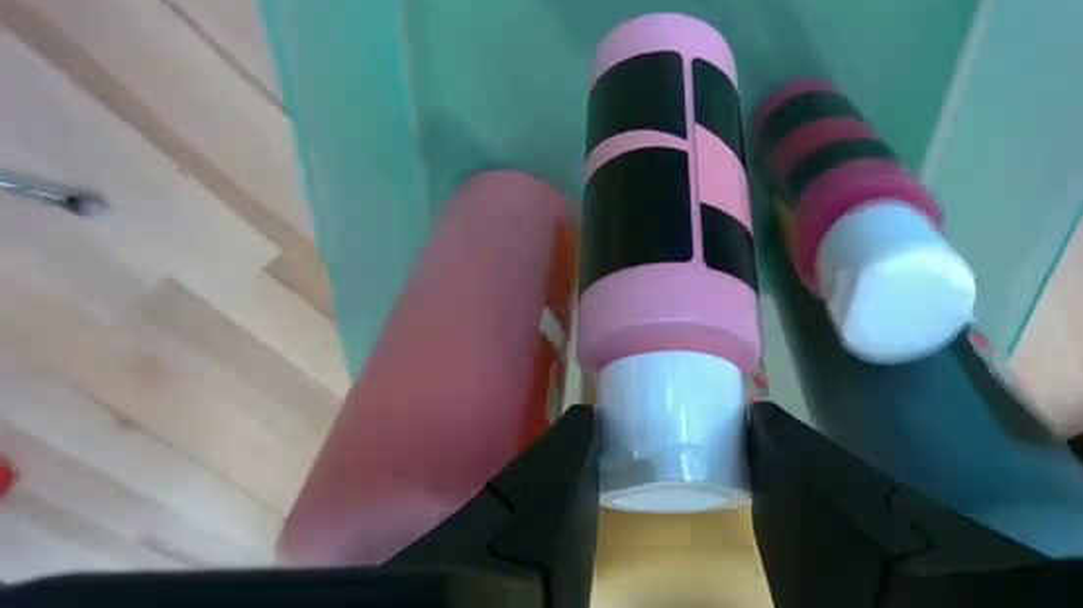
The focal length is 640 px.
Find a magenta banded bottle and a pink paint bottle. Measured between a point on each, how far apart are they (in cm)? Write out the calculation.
Magenta banded bottle: pixel (860, 230), depth ≈ 13.0 cm
Pink paint bottle: pixel (668, 197), depth ≈ 11.2 cm
Gap across the image ≈ 4.1 cm
Depth gap = 13.0 - 11.2 = 1.8 cm
Distance = √(gap across the image² + depth gap²) = √(4.1² + 1.8²) = 4.5 cm
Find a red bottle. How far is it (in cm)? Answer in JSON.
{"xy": [436, 354], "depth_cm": 13.6}
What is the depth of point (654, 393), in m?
0.10
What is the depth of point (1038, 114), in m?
0.20
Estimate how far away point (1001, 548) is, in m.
0.06
